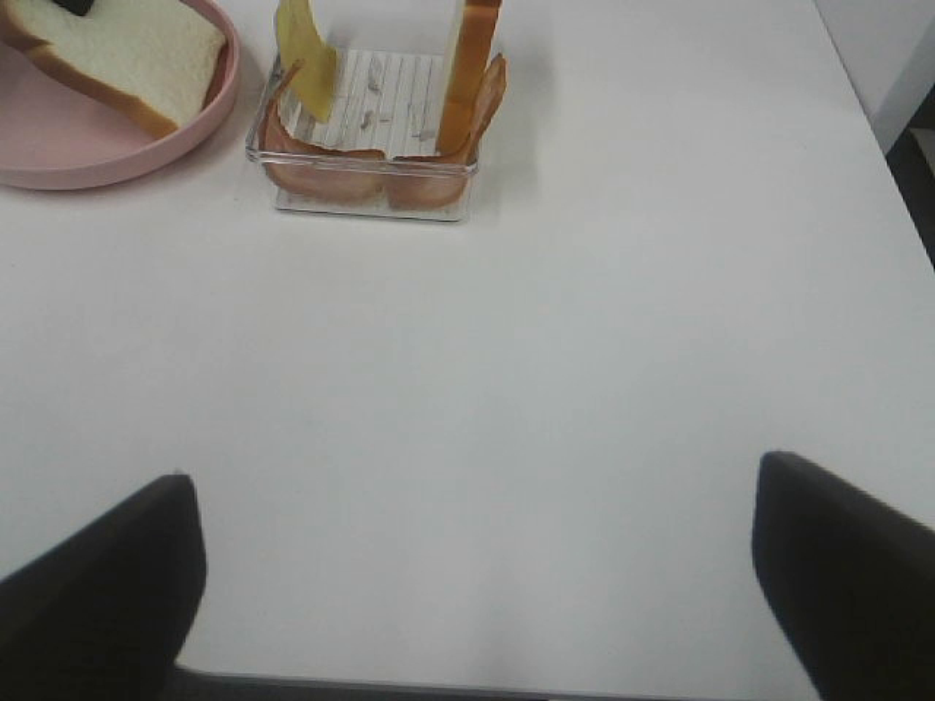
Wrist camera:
### To move the view from the upright bread at pixel column 471, row 51 over to the cheese at pixel column 307, row 64, should the frame pan left or right?
Left.

### If I crop a thin strip at a time from the right side, which of the cheese at pixel column 307, row 64 or the upright bread at pixel column 471, row 51 stays in the picture longer?
The cheese.

